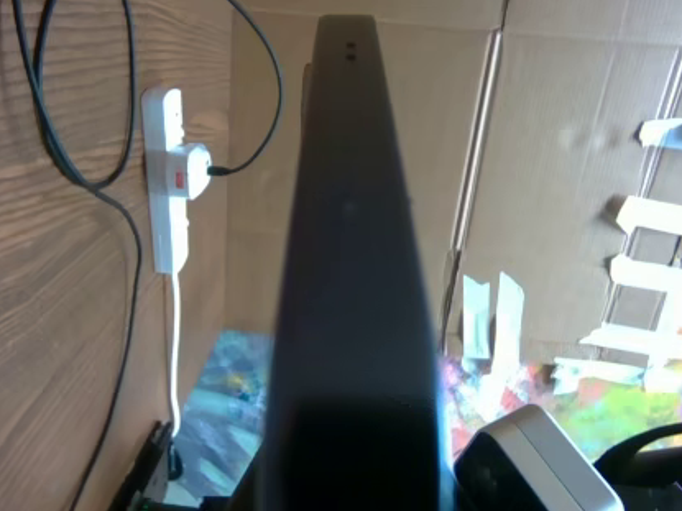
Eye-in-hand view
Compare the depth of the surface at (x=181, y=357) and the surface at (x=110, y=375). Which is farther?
surface at (x=181, y=357)
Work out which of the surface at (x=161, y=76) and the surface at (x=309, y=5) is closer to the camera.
surface at (x=161, y=76)
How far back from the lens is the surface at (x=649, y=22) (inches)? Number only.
34.9
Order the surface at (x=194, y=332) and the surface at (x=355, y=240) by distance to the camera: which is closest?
surface at (x=355, y=240)
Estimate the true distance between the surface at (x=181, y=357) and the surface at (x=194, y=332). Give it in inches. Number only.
2.9
